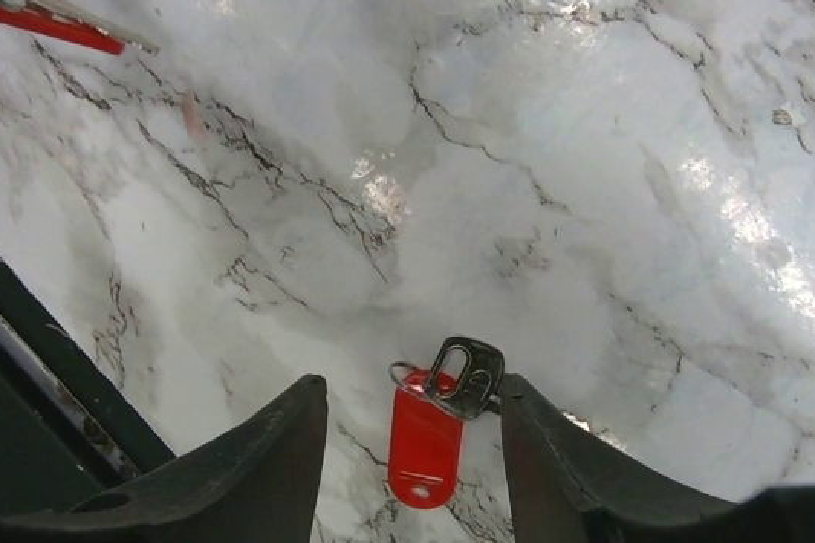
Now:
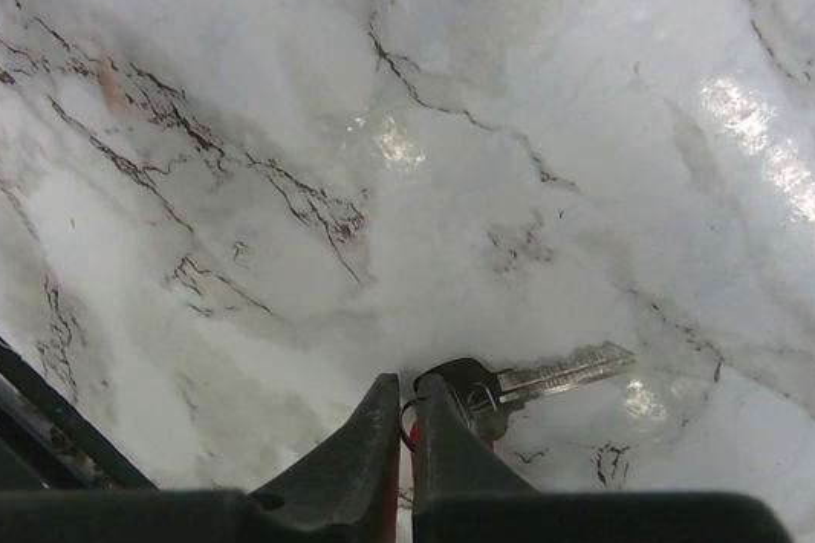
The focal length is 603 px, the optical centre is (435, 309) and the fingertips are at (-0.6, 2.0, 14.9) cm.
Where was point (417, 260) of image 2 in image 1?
[436, 265]
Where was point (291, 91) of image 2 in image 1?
[342, 125]
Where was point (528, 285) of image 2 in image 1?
[527, 288]
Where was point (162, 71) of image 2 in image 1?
[237, 104]
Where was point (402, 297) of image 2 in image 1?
[422, 296]
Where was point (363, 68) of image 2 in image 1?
[402, 109]
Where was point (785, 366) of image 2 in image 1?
[732, 360]
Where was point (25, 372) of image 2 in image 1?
[78, 359]
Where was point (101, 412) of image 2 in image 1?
[144, 396]
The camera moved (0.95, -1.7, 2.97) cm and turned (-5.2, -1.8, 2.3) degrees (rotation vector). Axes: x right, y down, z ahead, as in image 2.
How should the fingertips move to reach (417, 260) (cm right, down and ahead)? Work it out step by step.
Same point in image 1: (436, 265)
Lens distortion: small
Without the rotation = (436, 265) rotated by (5.2, 1.8, -2.3) degrees = (452, 209)
Shift in y = 209 - 260 = -51 px
Pixels from centre = 209 - 309 = -100 px
Depth = (focal length × move down - pixels from centre × move ahead) / shift = (603 × (-1.7) - (-100) × 2.97) / (-51) = (-1025.1 - (-297)) / (-51) = -728.1 / (-51) = 14.3 cm
Right of the camera = (x - centre x) × depth / focal length = (417 - 435) × 14.3 / 603 = -0.4 cm
Down from the camera = (y - centre y) × depth / focal length = (260 - 309) × 14.3 / 603 = -1.2 cm
From the fingertips = (right, down, depth) - fingertips = (-0.4, -1.2, 14.3) - (-0.6, 2.0, 14.9) = (0.2, -3.2, -0.6) cm
If I closed now, would that point be between the fingertips? no
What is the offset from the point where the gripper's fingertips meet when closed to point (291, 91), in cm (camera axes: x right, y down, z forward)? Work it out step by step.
Same point in image 1: (342, 125)
Lens distortion: small
Without the rotation = (342, 125) rotated by (5.2, 1.8, -2.3) degrees = (350, 68)
Shift in x = 350 - 291 = 59 px
Pixels from centre = 350 - 435 = -85 px
Depth = (focal length × move right - pixels from centre × move ahead) / shift = (603 × 0.95 - (-85) × 2.97) / 59 = (572.85 - (-252.45)) / 59 = 825.3 / 59 = 14.0 cm
Right of the camera = (x - centre x) × depth / focal length = (291 - 435) × 14.0 / 603 = -3.3 cm
Down from the camera = (y - centre y) × depth / focal length = (91 - 309) × 14.0 / 603 = -5.1 cm
From the fingertips = (right, down, depth) - fingertips = (-3.3, -5.1, 14.0) - (-0.6, 2.0, 14.9) = (-2.7, -7.1, -0.9) cm
If I closed now, would that point be between the fingertips? no
